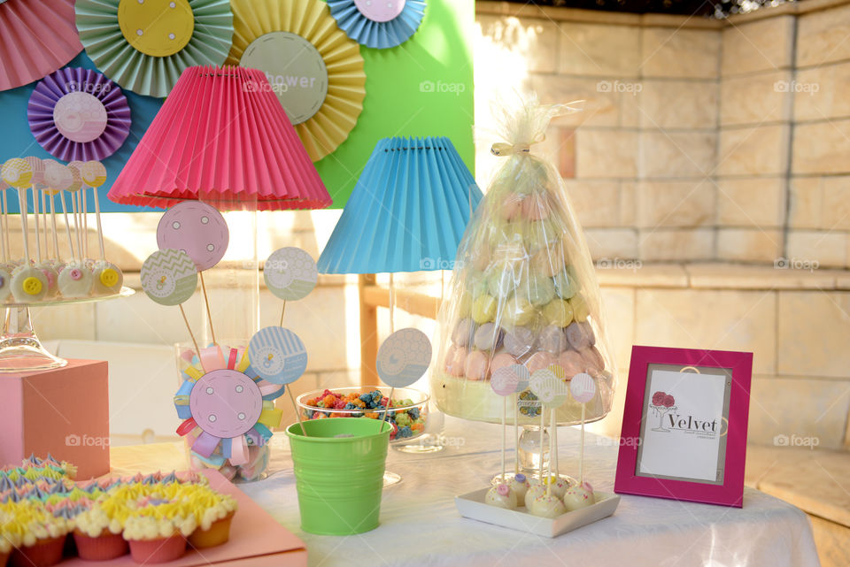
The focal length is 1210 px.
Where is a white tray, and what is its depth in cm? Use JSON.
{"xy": [534, 522], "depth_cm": 153.2}
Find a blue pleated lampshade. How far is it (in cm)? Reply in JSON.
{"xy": [405, 210], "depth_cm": 186.1}
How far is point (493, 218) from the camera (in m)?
1.738
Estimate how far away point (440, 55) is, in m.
2.513
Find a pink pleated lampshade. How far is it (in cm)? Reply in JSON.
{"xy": [220, 148], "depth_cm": 182.0}
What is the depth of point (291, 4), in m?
2.353
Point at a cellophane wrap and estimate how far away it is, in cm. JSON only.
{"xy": [523, 287], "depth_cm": 168.2}
